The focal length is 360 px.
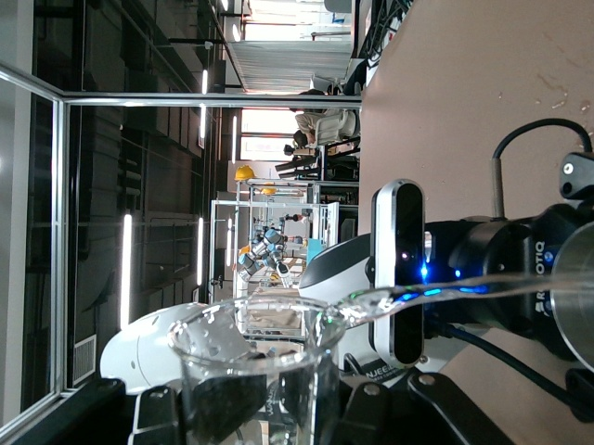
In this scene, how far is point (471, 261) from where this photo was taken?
0.650ft

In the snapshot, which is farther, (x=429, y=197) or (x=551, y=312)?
(x=429, y=197)

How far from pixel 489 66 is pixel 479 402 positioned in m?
0.415

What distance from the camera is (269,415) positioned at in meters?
0.098

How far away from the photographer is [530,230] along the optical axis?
0.192m

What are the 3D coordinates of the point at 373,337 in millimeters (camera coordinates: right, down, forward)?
(44, 67, 209)

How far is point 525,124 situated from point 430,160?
0.880 ft

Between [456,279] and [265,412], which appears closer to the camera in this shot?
[265,412]

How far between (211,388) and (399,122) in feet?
2.705

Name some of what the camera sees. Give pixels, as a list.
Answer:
- glass [260,371]

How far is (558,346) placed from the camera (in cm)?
17.5

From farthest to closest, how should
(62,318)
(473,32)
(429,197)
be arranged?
(62,318)
(429,197)
(473,32)

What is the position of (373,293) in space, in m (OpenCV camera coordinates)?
(0.040, 0.038, 0.194)

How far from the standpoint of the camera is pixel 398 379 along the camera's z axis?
281 millimetres

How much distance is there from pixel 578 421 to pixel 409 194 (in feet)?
0.825

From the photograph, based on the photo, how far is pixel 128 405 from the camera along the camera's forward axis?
0.105 metres

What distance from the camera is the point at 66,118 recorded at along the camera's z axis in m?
1.340

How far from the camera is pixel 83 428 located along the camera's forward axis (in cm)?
9.0
